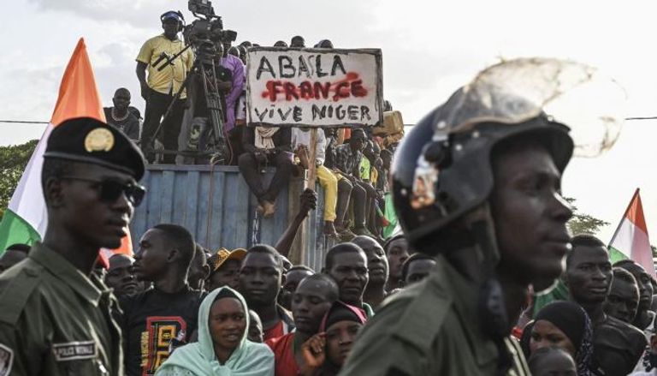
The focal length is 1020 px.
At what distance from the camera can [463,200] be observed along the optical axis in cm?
218

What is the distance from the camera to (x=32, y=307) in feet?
9.55

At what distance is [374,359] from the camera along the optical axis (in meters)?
2.01

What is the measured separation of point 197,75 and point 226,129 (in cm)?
81

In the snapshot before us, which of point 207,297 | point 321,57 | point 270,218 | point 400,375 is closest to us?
point 400,375

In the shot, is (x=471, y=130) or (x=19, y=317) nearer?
(x=471, y=130)

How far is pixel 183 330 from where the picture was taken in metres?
5.71

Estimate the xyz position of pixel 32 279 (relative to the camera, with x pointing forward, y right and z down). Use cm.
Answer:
(299, -87, 27)

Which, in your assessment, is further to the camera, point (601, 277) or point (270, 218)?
point (270, 218)

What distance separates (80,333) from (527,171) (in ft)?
4.78

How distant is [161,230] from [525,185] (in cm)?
409

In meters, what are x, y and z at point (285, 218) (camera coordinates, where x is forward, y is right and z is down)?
(11.85, -0.50, 0.36)

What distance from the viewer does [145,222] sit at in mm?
12242

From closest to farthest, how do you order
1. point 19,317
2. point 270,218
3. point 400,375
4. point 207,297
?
1. point 400,375
2. point 19,317
3. point 207,297
4. point 270,218

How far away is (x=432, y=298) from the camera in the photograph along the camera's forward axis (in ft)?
6.89

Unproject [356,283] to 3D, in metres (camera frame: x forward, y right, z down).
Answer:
(6.35, 0.17, 0.59)

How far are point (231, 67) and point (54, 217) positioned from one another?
9.61 meters

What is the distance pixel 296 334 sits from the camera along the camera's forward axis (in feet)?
18.9

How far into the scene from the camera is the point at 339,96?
9922 mm

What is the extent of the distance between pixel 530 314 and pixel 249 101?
395 centimetres

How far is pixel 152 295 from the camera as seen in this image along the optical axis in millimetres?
5867

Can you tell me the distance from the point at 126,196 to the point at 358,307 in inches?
125

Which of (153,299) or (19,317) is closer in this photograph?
(19,317)
